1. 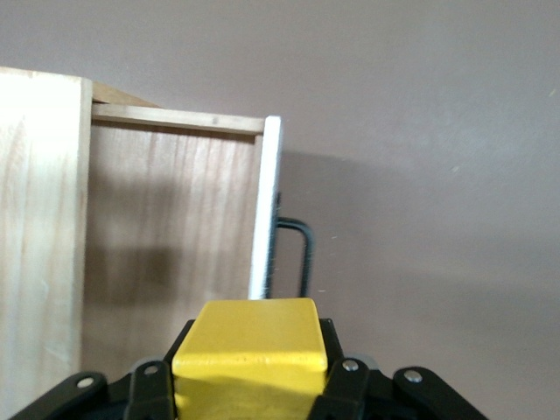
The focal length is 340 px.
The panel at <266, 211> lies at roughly 9.1 in from the camera.
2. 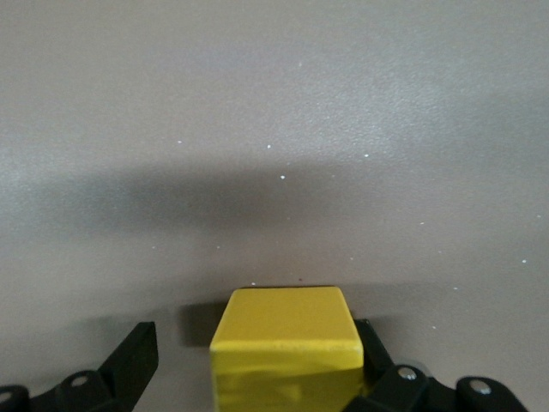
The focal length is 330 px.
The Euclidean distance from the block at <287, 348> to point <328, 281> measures 2.0 in.
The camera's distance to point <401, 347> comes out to 6.3 in.
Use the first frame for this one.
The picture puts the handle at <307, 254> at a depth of 11.1 in.
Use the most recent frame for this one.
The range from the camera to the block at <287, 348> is 4.4 in.
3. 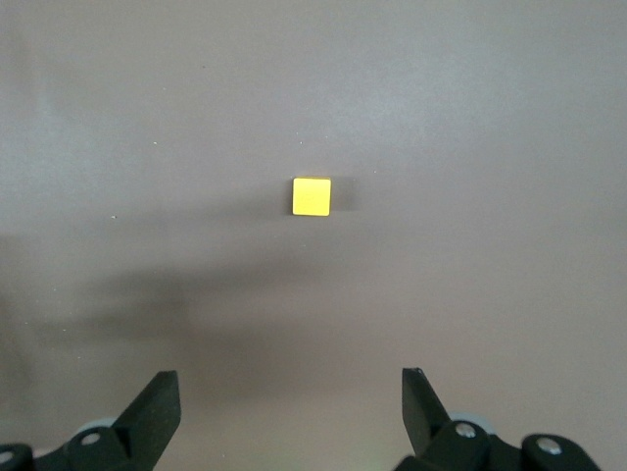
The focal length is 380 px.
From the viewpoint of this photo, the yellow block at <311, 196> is 20.5 in away.
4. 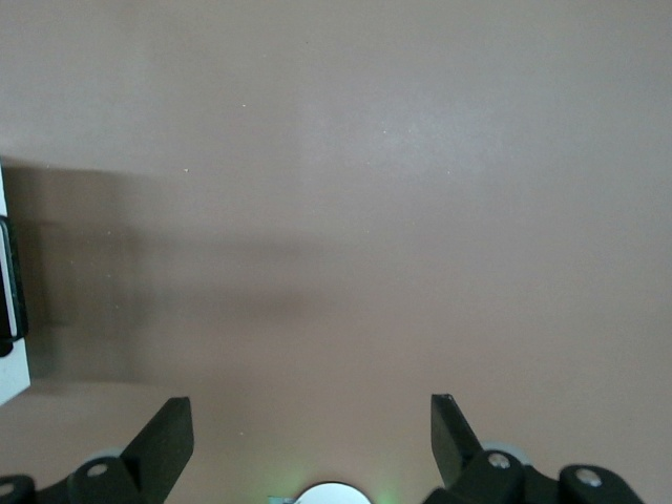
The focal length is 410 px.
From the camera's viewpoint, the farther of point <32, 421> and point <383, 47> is point <32, 421>.
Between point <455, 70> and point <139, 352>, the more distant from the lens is point <139, 352>.
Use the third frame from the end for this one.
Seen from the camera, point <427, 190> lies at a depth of 5.8 in.
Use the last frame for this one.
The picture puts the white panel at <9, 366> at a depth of 22.5 in.
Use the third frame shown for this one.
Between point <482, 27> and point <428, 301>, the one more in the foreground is point <482, 27>.
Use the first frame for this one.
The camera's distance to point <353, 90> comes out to 15.5 in.
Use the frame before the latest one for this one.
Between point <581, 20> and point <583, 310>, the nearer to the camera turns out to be point <581, 20>.
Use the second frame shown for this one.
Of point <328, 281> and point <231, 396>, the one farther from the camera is point <328, 281>.
